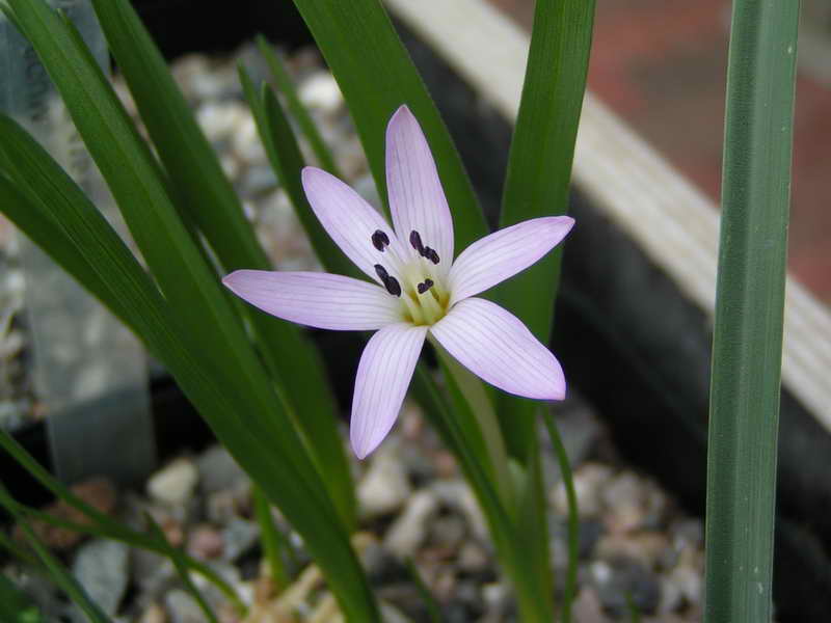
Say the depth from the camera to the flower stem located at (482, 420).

~17.9 cm

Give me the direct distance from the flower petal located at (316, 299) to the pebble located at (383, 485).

~10.0 cm

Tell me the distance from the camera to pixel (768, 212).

~15.5 cm

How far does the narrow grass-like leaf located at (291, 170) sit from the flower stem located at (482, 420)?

~3.6 cm

